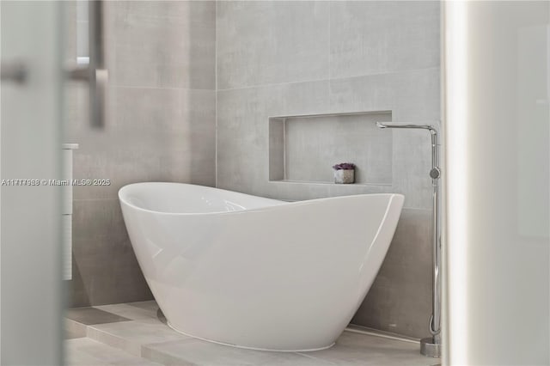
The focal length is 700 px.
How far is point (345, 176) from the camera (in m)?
3.361
